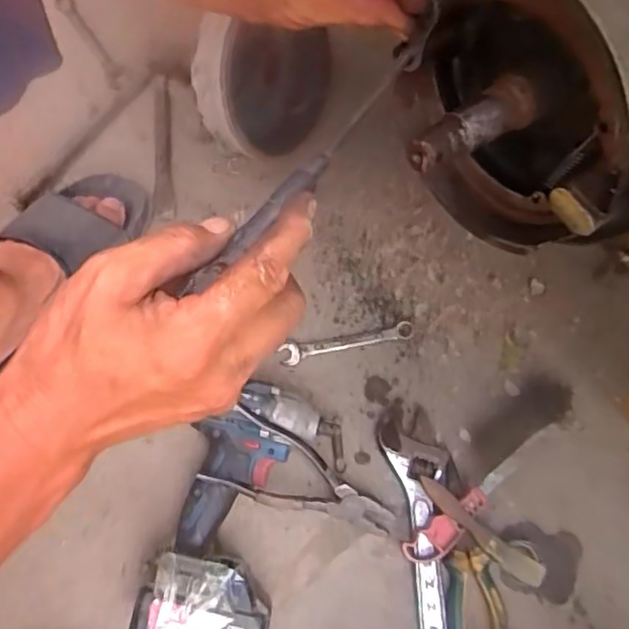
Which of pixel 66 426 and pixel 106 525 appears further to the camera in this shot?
pixel 106 525

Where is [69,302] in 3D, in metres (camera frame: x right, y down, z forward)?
(-0.104, -0.005, 0.257)

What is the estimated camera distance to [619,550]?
0.61 metres

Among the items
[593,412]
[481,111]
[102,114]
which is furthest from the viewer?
[102,114]

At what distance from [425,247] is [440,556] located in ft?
1.05

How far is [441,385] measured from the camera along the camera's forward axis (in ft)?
2.10

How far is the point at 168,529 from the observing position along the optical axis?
585mm

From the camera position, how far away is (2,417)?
250mm

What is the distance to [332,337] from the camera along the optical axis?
0.65 meters

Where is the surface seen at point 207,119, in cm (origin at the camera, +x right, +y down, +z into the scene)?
(-10.8, -19.6, 60.8)

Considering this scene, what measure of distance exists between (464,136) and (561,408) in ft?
1.37

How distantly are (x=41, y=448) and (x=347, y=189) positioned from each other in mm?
517

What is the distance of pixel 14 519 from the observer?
25.9 centimetres

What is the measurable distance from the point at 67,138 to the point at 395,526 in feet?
1.83

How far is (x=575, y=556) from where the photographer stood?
23.63 inches

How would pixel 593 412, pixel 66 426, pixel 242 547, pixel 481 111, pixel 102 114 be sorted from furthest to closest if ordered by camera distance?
1. pixel 102 114
2. pixel 593 412
3. pixel 242 547
4. pixel 481 111
5. pixel 66 426

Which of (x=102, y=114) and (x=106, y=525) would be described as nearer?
(x=106, y=525)

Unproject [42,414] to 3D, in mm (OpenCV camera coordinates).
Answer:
(-113, 42, 252)

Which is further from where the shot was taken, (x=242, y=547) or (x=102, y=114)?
(x=102, y=114)

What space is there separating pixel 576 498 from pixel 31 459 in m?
0.55

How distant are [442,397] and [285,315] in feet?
1.30

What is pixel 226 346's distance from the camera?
0.852 feet

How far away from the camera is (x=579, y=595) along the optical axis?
23.18 inches
